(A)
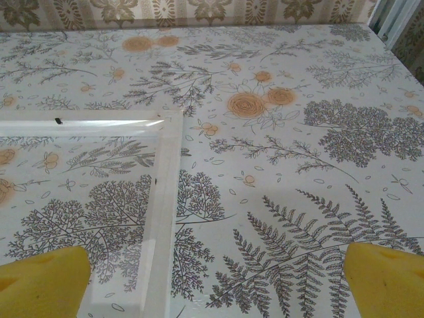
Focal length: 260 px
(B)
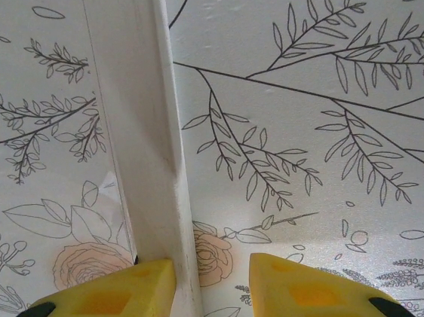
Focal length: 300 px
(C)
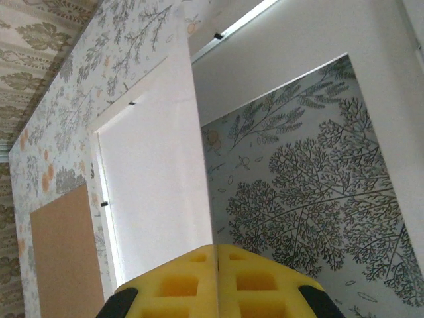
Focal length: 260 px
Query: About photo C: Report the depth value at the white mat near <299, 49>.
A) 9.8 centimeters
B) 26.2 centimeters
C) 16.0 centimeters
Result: C
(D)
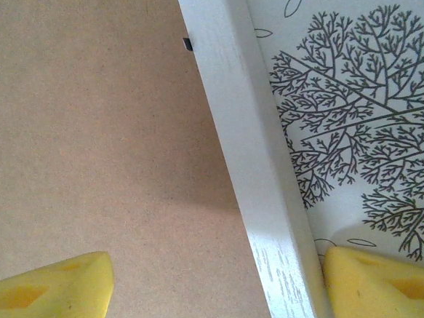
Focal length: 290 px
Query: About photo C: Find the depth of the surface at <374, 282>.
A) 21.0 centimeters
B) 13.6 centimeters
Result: B
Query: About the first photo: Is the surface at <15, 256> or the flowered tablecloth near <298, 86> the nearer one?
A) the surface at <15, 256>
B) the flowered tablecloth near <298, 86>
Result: A
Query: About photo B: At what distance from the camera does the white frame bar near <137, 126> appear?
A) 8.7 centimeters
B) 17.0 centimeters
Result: A
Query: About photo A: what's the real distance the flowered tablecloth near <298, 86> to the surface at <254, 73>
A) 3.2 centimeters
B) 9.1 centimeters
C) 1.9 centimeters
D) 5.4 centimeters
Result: D
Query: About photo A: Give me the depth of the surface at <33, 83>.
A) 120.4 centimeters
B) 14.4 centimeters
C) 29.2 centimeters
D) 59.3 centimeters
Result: C
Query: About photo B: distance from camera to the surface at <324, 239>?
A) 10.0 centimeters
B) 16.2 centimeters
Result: A
